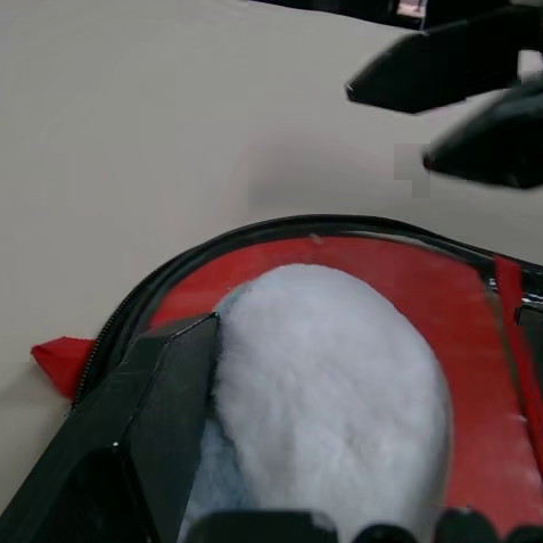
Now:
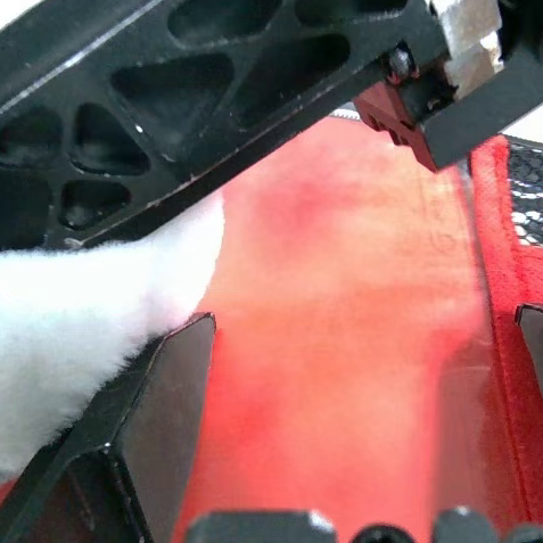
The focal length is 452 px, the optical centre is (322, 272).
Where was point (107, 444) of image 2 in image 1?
on the gripper
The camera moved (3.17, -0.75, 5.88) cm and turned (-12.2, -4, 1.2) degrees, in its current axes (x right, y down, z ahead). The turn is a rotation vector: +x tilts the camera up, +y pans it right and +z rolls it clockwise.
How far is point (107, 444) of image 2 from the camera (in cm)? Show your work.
In image 1: it moves with the camera, so can't triangulate
Depth ≈ 5.7 cm
